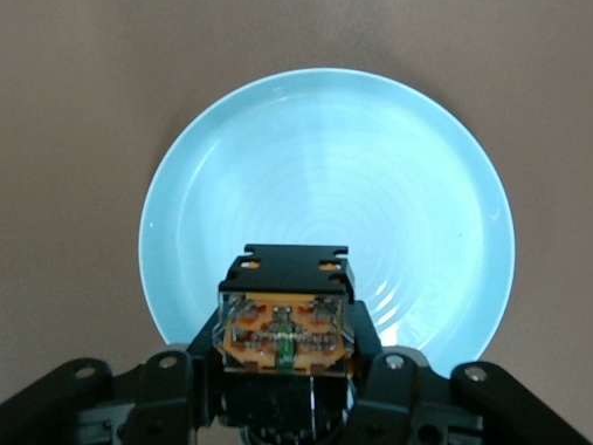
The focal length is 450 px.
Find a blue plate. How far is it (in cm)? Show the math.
Position in the image: (336, 157)
Edge pixels: (149, 193), (512, 236)
Apparent size = √((512 - 149)² + (236 - 193)²) = 366 px
True size ≈ 18.0 cm
Depth = focal length · true size / apparent size = 450 · 18.0 / 366 = 22.1 cm
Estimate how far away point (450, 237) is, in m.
0.237
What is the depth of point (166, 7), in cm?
22.8
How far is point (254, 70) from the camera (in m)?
0.232
